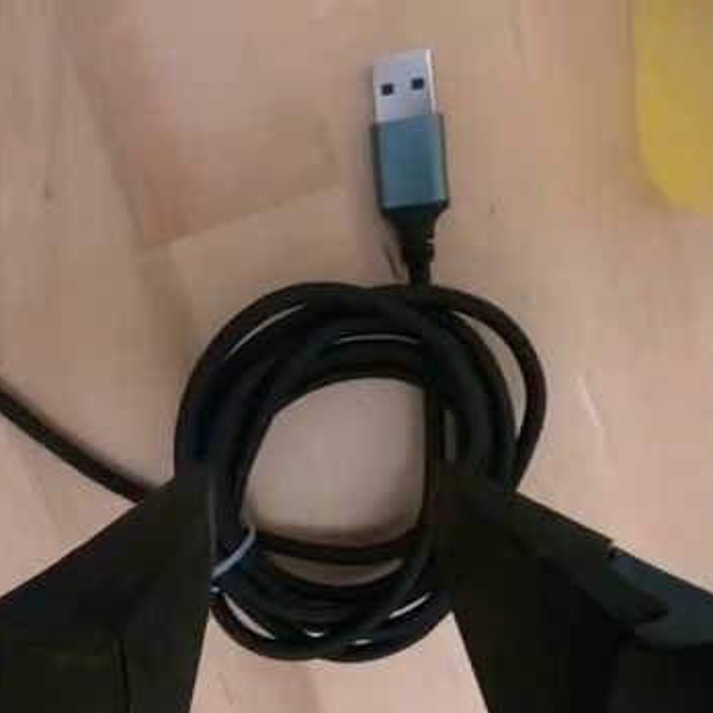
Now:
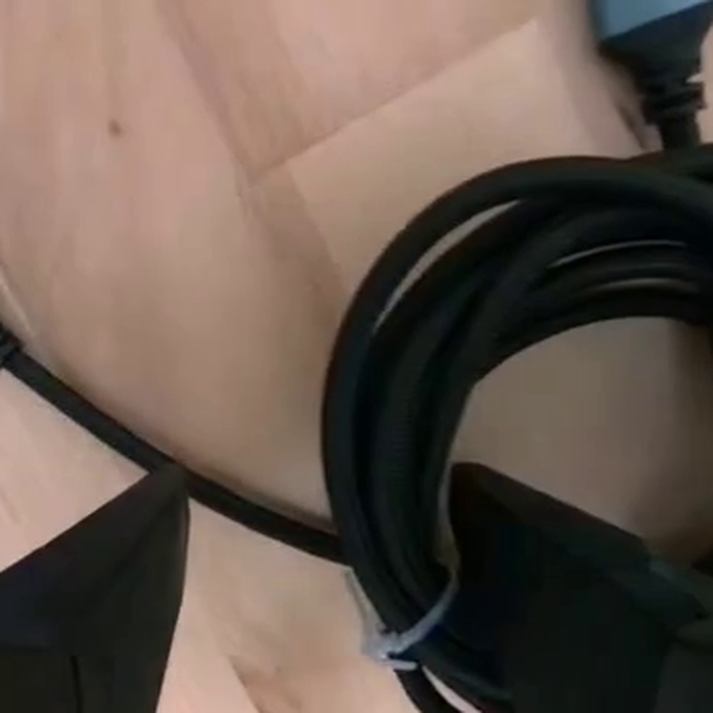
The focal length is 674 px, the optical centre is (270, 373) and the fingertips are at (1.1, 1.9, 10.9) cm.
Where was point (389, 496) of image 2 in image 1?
[216, 480]
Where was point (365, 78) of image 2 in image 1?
[232, 197]
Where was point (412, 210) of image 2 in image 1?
[252, 291]
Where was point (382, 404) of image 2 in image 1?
[216, 419]
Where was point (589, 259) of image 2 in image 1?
[356, 339]
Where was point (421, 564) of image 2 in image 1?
[232, 525]
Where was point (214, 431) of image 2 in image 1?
[96, 423]
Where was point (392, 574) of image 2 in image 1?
[210, 531]
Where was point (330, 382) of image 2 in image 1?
[183, 404]
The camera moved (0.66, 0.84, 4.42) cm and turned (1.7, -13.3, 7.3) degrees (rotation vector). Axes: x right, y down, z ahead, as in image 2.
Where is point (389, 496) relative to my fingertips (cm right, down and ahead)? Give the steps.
Match in image 1: (216, 480)
Lens distortion: small
Corrected for the turn = (216, 480) rotated by (-1.7, 13.3, -7.3) degrees = (389, 498)
Parallax in y = 498 - 496 = 2 px, too small to triangulate
Estimated depth ≈ 9.6 cm
Right of the camera = (x - centre x) * depth / focal length = (389 - 270) * 9.6 / 674 = 1.7 cm
Down from the camera = (y - centre y) * depth / focal length = (496 - 373) * 9.6 / 674 = 1.8 cm
From the fingertips = (right, down, depth) - fingertips = (1.7, 1.8, 9.6) - (1.1, 1.9, 10.9) = (0.6, -0.1, -1.3) cm
Between the fingers? yes
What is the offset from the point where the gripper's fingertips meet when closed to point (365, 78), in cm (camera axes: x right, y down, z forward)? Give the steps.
Match in image 1: (232, 197)
Lens distortion: small
Corrected for the turn = (232, 197) rotated by (-1.7, 13.3, -7.3) degrees = (368, 213)
Parallax in y = 213 - 78 = 135 px
Pixels from centre = 213 - 373 = -160 px
Depth = (focal length * move down - pixels from centre * move ahead) / parallax = (674 * 0.84 - (-160) * 4.42) / 135 = (566.16 - (-707.2)) / 135 = 1273.36 / 135 = 9.4 cm
Right of the camera = (x - centre x) * depth / focal length = (365 - 270) * 9.4 / 674 = 1.3 cm
Down from the camera = (y - centre y) * depth / focal length = (78 - 373) * 9.4 / 674 = -4.1 cm
From the fingertips = (right, down, depth) - fingertips = (1.3, -4.1, 9.4) - (1.1, 1.9, 10.9) = (0.2, -6.0, -1.5) cm
Between the fingers? no
